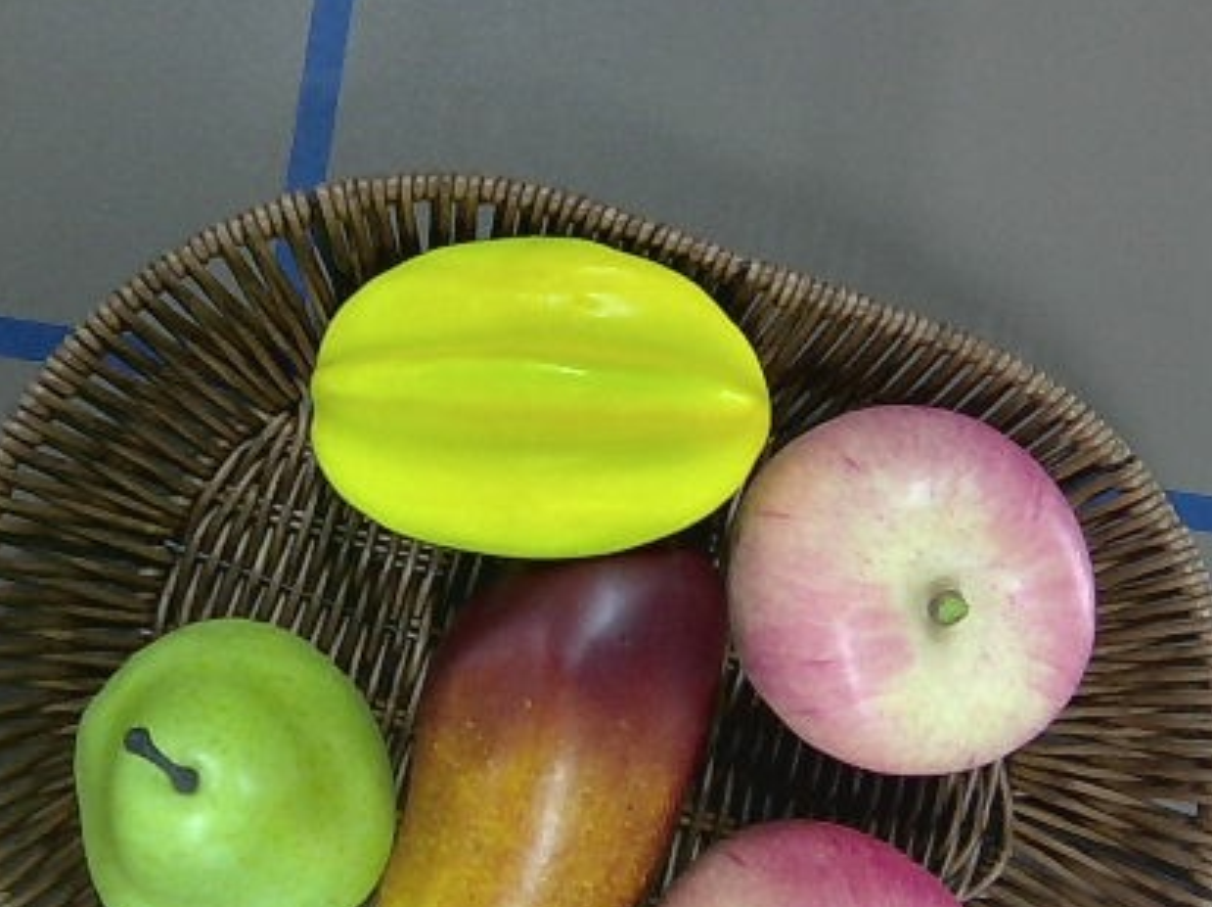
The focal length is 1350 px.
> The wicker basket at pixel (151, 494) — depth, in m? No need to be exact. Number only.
0.34
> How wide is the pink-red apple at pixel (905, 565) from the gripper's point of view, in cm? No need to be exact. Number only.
8
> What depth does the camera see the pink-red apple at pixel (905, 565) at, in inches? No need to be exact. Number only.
11
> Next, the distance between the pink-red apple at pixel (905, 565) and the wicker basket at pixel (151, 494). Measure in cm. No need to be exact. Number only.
18
